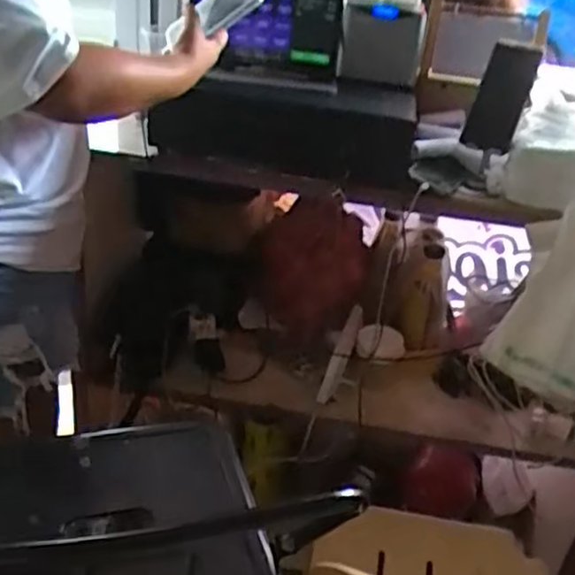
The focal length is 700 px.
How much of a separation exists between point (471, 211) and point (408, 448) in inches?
20.63

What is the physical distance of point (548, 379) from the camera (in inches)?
41.90

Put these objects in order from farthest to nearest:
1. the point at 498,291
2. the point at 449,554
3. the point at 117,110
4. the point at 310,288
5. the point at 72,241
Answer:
1. the point at 498,291
2. the point at 310,288
3. the point at 449,554
4. the point at 72,241
5. the point at 117,110

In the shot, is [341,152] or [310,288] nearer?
[341,152]

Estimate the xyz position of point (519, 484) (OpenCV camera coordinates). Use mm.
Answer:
(536, 454, 1590)

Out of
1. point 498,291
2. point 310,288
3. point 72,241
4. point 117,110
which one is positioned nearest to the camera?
point 117,110

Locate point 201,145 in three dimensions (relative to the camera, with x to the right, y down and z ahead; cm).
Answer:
(-13.8, -22.6, 112.1)

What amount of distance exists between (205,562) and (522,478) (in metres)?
1.204

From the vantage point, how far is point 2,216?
0.912 meters

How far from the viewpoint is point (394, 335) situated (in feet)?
4.508

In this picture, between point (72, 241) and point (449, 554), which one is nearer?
point (72, 241)

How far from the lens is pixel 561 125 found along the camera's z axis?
109.4 centimetres

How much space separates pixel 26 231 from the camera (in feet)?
3.122

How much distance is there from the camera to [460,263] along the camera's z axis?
5.294 feet

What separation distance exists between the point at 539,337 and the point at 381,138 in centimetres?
38.6

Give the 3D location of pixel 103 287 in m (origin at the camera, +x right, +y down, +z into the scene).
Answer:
(-0.405, 0.001, 1.539)

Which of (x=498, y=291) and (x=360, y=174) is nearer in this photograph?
(x=360, y=174)

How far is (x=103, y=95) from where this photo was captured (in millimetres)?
877

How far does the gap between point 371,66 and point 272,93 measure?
7.08 inches

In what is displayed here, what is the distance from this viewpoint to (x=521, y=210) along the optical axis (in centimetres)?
105.5

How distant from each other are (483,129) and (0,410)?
857 millimetres

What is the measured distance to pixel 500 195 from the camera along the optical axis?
42.33 inches

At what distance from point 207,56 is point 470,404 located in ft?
2.647
